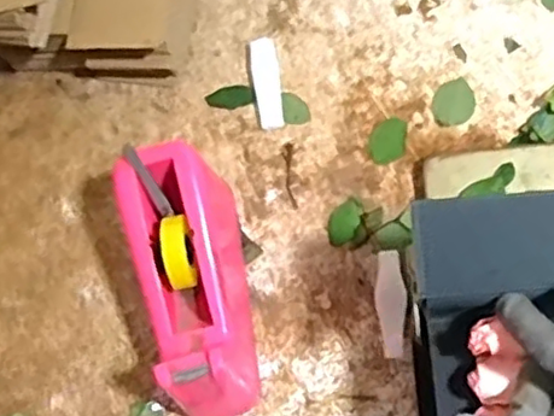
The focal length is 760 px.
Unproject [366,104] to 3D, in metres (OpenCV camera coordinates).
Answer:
(0.084, -0.098, 0.700)

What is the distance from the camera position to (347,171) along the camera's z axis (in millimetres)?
681

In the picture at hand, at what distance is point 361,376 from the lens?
2.040 feet

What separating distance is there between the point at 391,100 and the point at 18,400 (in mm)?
405

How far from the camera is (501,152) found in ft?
2.109

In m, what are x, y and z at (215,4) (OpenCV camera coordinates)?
(-0.061, -0.205, 0.760)

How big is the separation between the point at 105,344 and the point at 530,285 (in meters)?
0.366

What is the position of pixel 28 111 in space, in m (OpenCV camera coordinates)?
(-0.232, -0.093, 0.747)

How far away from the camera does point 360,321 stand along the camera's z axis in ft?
2.087

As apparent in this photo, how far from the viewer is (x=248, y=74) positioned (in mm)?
725

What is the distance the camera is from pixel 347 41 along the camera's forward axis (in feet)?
2.378

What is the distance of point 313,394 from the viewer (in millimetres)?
624

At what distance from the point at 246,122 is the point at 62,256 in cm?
19.9

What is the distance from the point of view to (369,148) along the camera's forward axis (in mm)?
687

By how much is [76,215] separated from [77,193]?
0.069 ft

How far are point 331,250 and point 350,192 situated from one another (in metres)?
0.055

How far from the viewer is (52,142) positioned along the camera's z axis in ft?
2.413

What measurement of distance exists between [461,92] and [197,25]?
0.268 m
